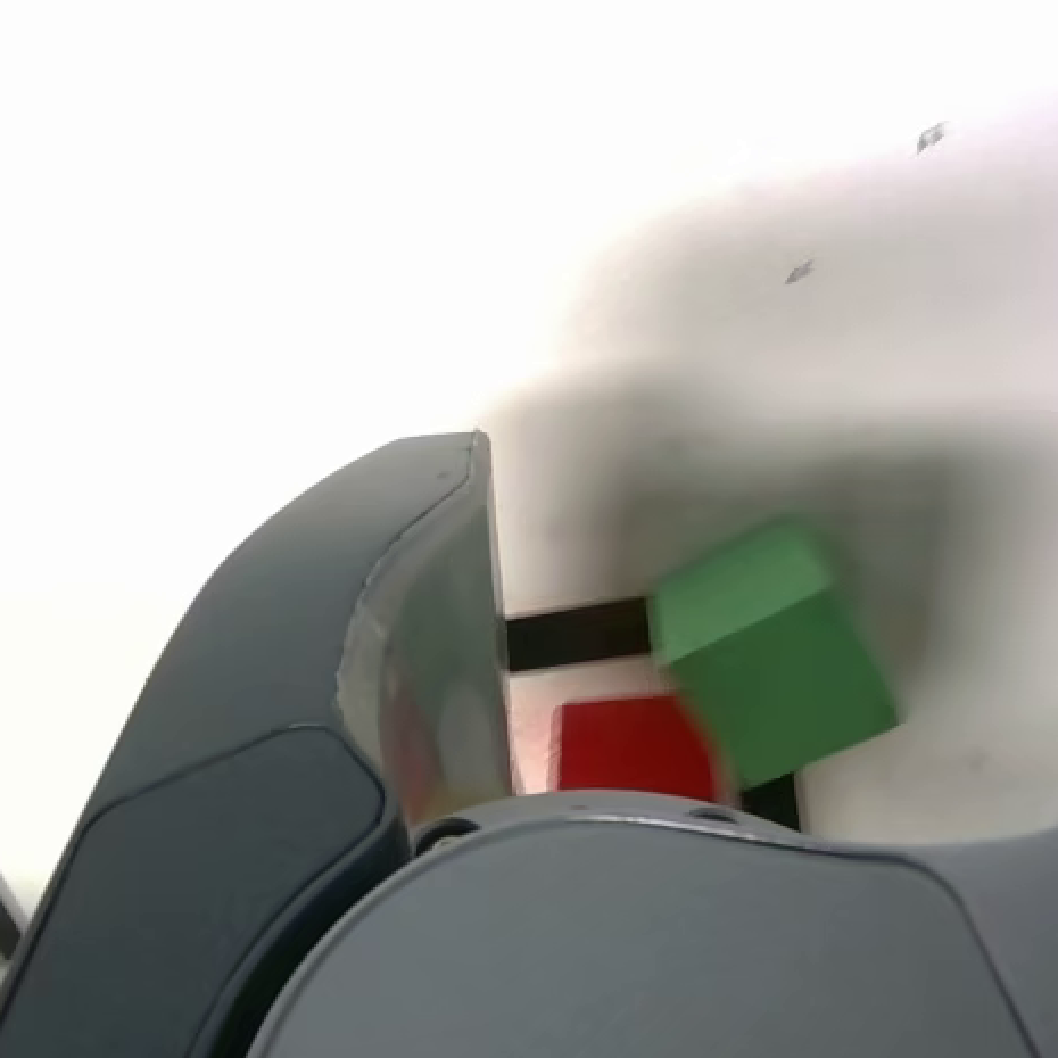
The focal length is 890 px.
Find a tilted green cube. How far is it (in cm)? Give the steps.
Pixel: (774, 654)
Edges: (712, 553), (816, 760)
Apparent size = sqrt((816 - 712)^2 + (760 - 553)^2) = 232 px
Physical size: about 5.4 cm
Distance = focal length * physical size / apparent size = 890 * 5.4 / 232 = 20.7 cm
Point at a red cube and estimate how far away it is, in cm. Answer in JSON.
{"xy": [626, 745], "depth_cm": 23.1}
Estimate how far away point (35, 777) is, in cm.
28.1
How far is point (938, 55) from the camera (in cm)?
17.5
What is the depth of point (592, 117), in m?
0.186
